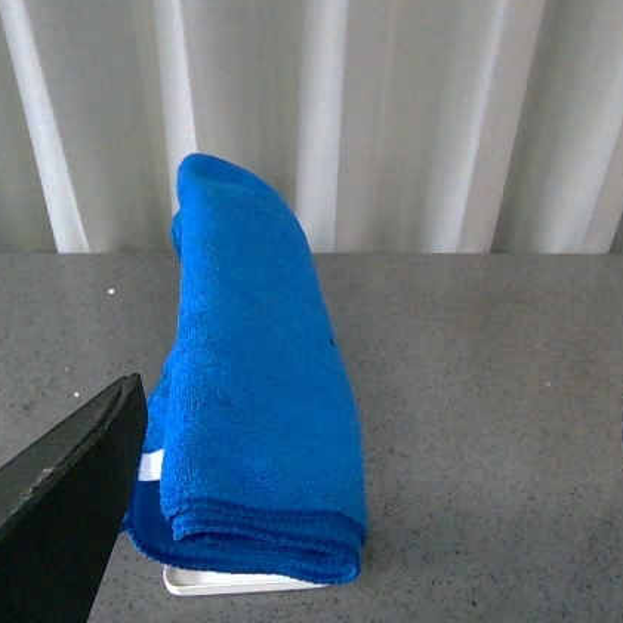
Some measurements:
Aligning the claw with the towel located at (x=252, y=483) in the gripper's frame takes 4.2 centimeters to the left and 14.7 centimeters down.
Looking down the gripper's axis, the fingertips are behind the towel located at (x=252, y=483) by 10.9 centimeters.
